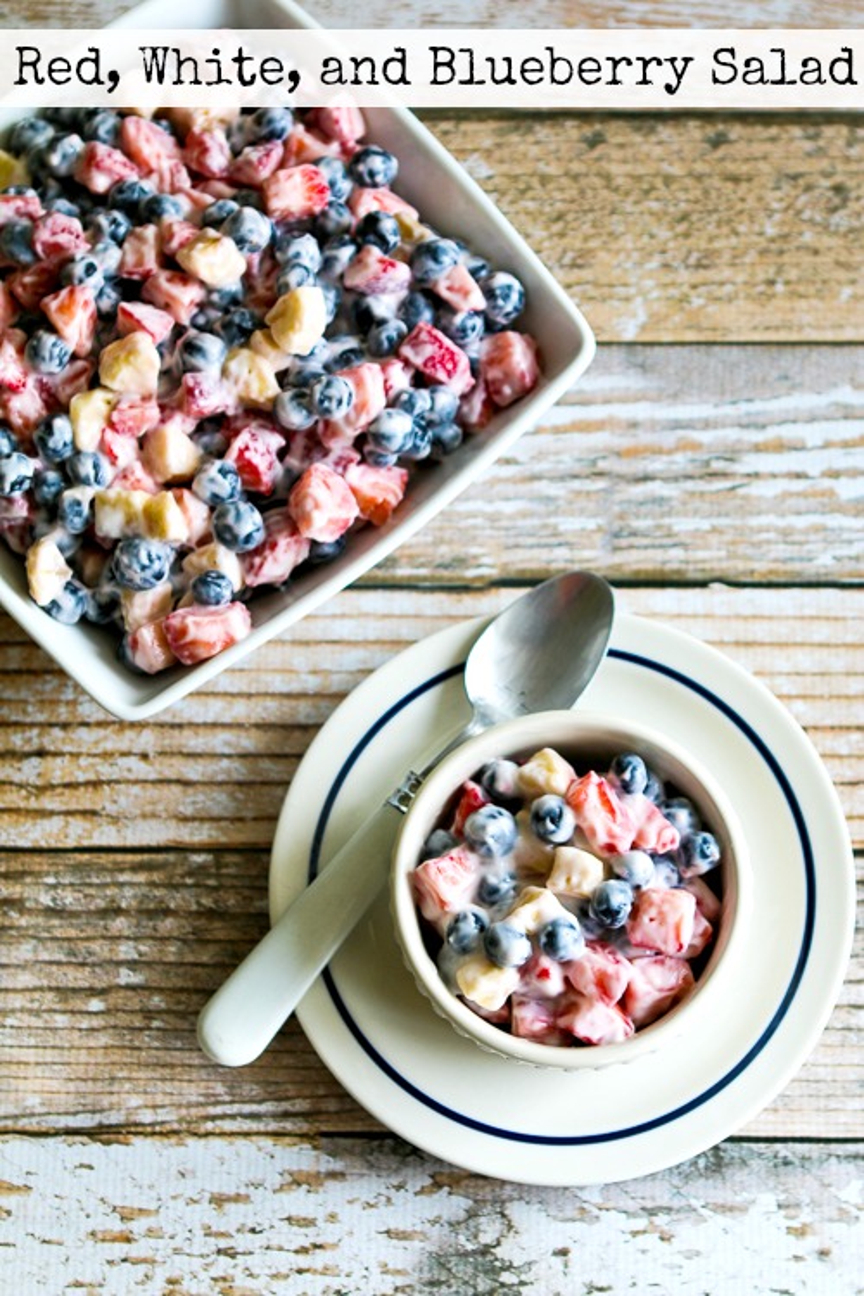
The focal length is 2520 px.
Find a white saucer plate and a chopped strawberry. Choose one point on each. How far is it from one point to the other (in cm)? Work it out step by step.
White saucer plate: pixel (617, 1096), depth ≈ 70.0 cm
Chopped strawberry: pixel (600, 814), depth ≈ 66.3 cm
Gap across the image ≈ 8.1 cm
Depth gap = 70.0 - 66.3 = 3.7 cm
Total distance = √(gap across the image² + depth gap²) = √(8.1² + 3.7²) = 8.9 cm
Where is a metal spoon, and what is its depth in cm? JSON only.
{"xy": [355, 876], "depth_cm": 70.6}
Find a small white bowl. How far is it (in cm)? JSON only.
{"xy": [584, 754], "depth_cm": 69.2}
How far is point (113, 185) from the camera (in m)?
0.730
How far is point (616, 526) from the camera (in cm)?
78.6
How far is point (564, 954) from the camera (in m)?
0.649
